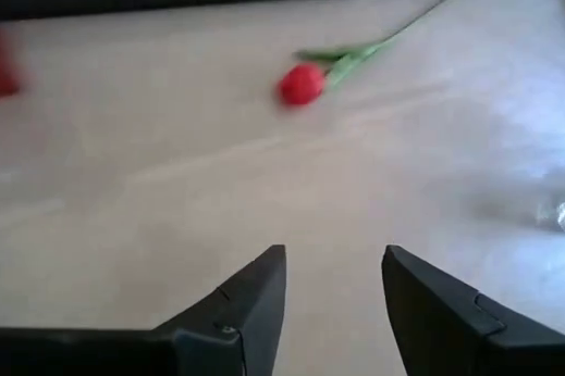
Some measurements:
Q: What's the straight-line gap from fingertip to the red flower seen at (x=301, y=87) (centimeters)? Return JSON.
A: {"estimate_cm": 26.4}
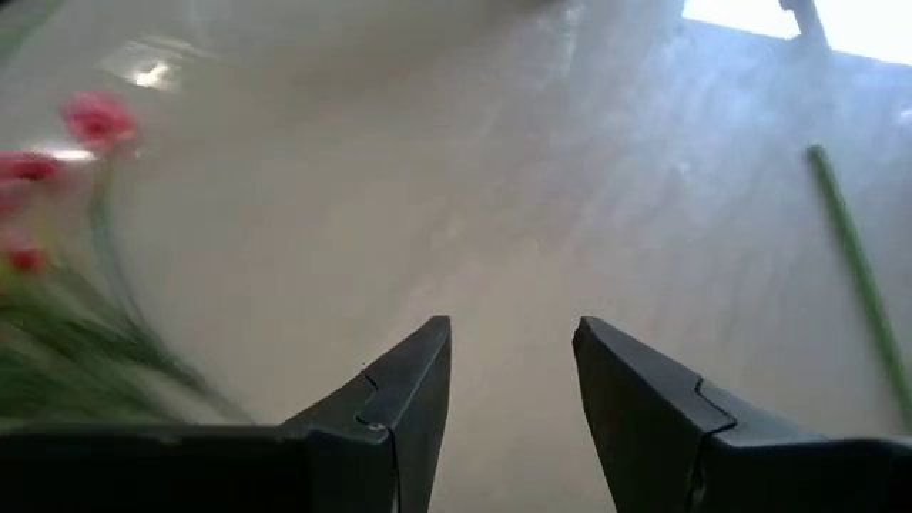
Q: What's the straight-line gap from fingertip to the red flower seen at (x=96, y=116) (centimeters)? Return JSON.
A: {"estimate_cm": 28.2}
